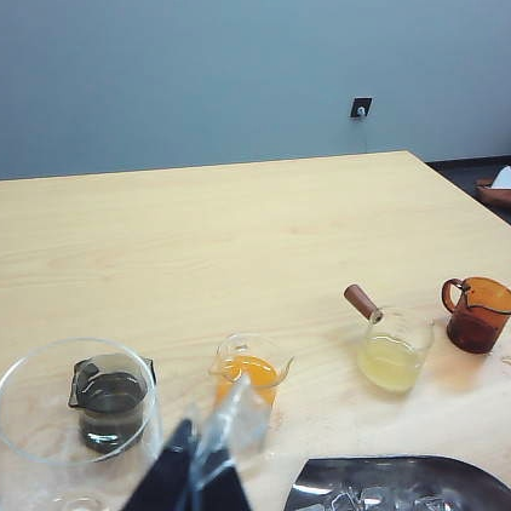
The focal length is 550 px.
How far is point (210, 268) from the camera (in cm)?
64.1
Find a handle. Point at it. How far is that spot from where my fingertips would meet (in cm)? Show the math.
Where the fingertips would meet: pixel (197, 442), depth ≈ 9.5 cm
Handle: pixel (355, 296), depth ≈ 56.6 cm
Forward = object depth - fingertip depth = 56.6 - 9.5 = 47.1 cm
Right of the fingertips ≈ 11.6 cm
Down from the fingertips ≈ 3.9 cm
Total distance = sqrt(forward^2 + right^2 + down^2) = sqrt(47.1^2 + 11.6^2 + 3.9^2) = 48.7 cm
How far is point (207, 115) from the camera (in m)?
2.099
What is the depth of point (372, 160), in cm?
96.4
